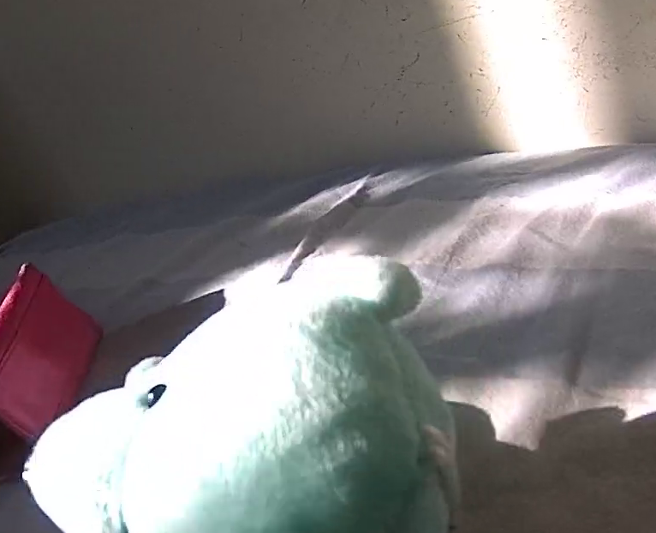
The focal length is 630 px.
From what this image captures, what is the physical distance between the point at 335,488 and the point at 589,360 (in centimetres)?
13.3

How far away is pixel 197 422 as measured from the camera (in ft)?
0.288

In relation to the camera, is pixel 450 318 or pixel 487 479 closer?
pixel 487 479

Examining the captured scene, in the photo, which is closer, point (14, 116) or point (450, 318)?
point (450, 318)

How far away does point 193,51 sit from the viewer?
0.384 metres

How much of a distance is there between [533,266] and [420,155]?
0.148m

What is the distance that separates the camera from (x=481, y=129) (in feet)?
1.141

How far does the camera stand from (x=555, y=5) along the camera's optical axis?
288 mm

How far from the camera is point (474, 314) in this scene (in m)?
0.225

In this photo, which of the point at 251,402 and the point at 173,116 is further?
the point at 173,116

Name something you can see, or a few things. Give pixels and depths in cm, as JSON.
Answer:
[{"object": "mint-green plush bear", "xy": [274, 469], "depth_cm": 8.2}]

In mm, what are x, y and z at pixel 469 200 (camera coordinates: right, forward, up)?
(68, 301, 32)

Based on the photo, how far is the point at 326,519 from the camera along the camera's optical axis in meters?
0.079

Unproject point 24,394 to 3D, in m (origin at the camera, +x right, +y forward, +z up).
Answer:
(-0.122, 0.232, -0.049)

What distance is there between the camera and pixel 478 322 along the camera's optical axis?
0.220 meters

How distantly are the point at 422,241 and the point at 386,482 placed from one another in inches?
8.07

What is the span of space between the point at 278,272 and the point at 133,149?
21.4 centimetres

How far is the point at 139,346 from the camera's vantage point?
0.940ft
